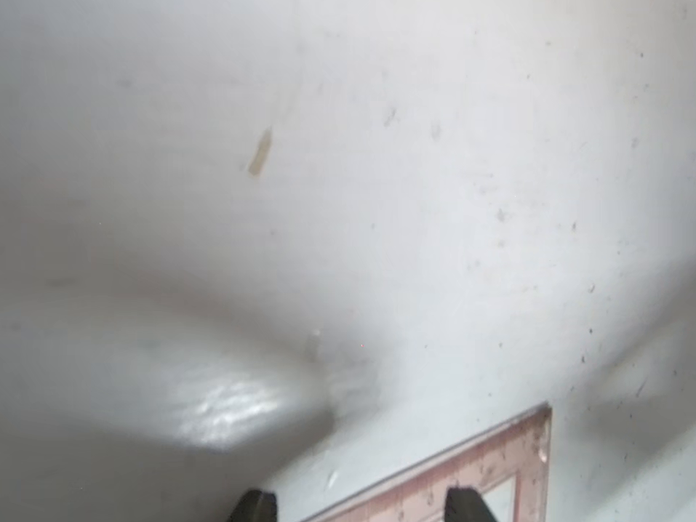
* **distant one of the surface at column 25, row 510, the surface at column 542, row 139:** surface at column 542, row 139
* **depth of the surface at column 238, row 359 (m):** 0.093
* **the surface at column 326, row 90 camera distance (m):** 0.089
